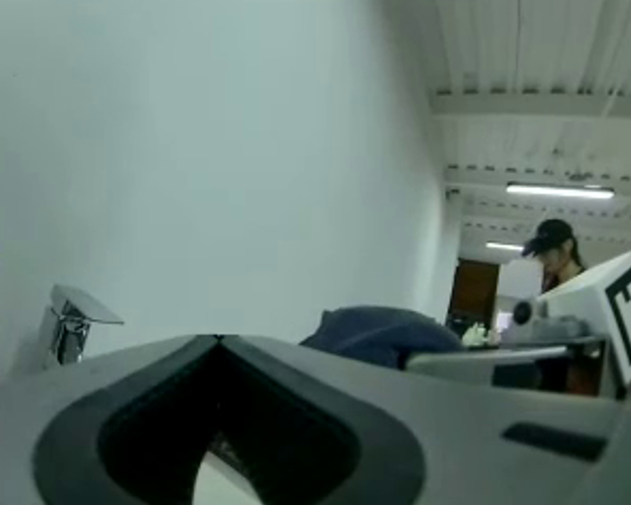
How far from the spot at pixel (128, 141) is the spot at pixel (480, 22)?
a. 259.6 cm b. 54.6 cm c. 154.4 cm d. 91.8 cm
a. 259.6 cm
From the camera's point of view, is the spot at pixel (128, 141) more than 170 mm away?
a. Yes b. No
a. Yes
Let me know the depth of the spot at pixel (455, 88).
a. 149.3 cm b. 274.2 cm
b. 274.2 cm
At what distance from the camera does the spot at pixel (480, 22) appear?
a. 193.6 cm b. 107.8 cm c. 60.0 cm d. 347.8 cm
a. 193.6 cm
